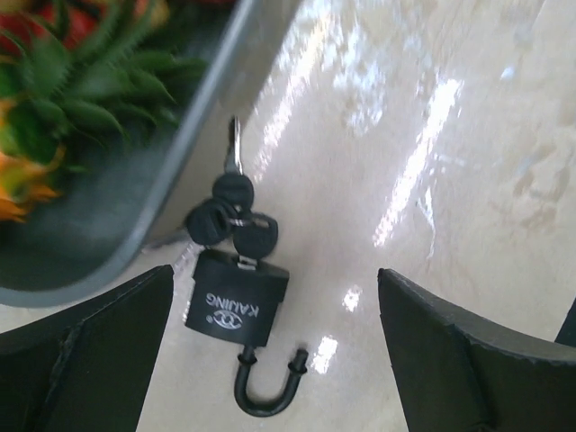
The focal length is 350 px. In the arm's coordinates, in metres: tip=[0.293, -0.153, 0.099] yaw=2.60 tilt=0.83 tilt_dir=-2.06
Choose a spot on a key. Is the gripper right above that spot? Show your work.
Key: at (255, 238)
Going straight down, the gripper lands at: (286, 253)
Gap right in the picture ≈ -0.018 m
Gap up in the picture ≈ 0.012 m
Picture right, in the arm's axes = (cos(yaw), sin(yaw)) = (cos(2.60), sin(2.60)) = (-0.857, 0.516)
Picture up, in the arm's axes = (-sin(yaw), cos(yaw)) = (-0.516, -0.857)
Move = gap right × picture right + gap up × picture up = -0.018 × (-0.857, 0.516) + 0.012 × (-0.516, -0.857) = (0.009, -0.020) m
Goal = tip + move = (0.293, -0.153) + (0.009, -0.020) = (0.302, -0.173) m
Length of the move = √(0.009² + (-0.020)²) = 0.022 m
Lined up (within 0.02 m)? 0.022 ≥ 0.02, so no
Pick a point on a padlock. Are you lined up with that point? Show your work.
Padlock: at (235, 301)
Going straight down, the gripper lands at: (286, 253)
Gap right in the picture ≈ -0.028 m
Gap up in the picture ≈ -0.025 m
Picture right, in the arm's axes = (cos(yaw), sin(yaw)) = (cos(2.60), sin(2.60)) = (-0.857, 0.516)
Picture up, in the arm's axes = (-sin(yaw), cos(yaw)) = (-0.516, -0.857)
Move = gap right × picture right + gap up × picture up = -0.028 × (-0.857, 0.516) + (-0.025) × (-0.516, -0.857) = (0.037, 0.007) m
Goal = tip + move = (0.293, -0.153) + (0.037, 0.007) = (0.330, -0.146) m
Length of the move = √(0.037² + 0.007²) = 0.038 m
Lined up (within 0.02 m)? 0.038 ≥ 0.02, so no
